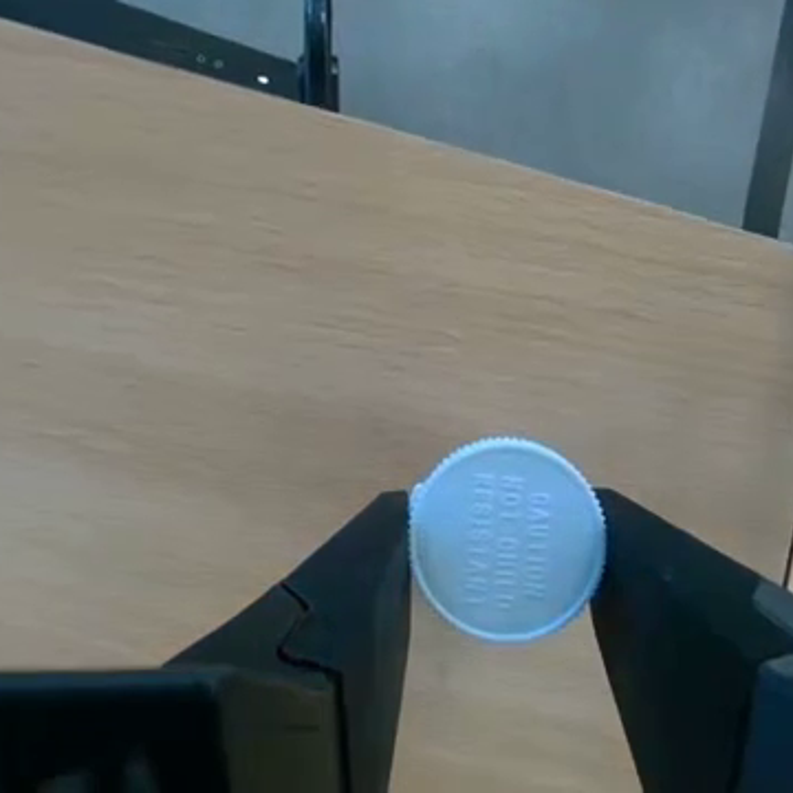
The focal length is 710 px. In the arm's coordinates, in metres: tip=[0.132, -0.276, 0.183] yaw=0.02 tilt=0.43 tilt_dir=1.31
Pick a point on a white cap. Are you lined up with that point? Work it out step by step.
White cap: pixel (505, 509)
Where the gripper would land: (507, 519)
Offset right in the picture ≈ -0.004 m
Offset up in the picture ≈ 0.003 m
Picture right, in the arm's axes = (cos(yaw), sin(yaw)) = (cos(0.02), sin(0.02)) = (1.000, 0.020)
Picture up, in the arm's axes = (-sin(yaw), cos(yaw)) = (-0.020, 1.000)
Move = offset right × picture right + offset up × picture up = -0.004 × (1.000, 0.020) + 0.003 × (-0.020, 1.000) = (-0.004, 0.003) m
Target = tip + move = (0.132, -0.276) + (-0.004, 0.003) = (0.128, -0.273) m
Length of the move = √((-0.004)² + 0.003²) = 0.005 m
Lined up (within 0.02 m)? 0.005 < 0.02, so yes
